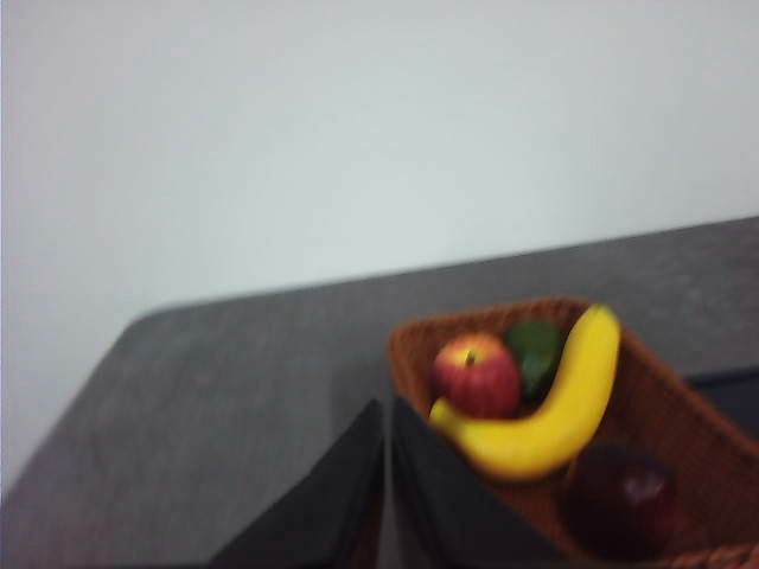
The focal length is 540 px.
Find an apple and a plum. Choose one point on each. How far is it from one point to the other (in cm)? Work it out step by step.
Apple: at (476, 373), depth ≈ 39.0 cm
Plum: at (618, 491), depth ≈ 29.4 cm
Difference in the image plane ≈ 7.8 cm
Depth difference = 39.0 − 29.4 = 9.6 cm
Straight-line distance = √(difference in the image plane² + depth difference²) = √(7.8² + 9.6²) = 12.4 cm
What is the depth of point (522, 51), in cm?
68.3
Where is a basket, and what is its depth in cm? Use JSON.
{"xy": [655, 411], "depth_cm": 38.2}
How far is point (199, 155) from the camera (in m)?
0.671
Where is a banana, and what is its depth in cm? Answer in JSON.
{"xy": [520, 449], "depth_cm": 34.8}
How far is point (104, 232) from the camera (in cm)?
69.1
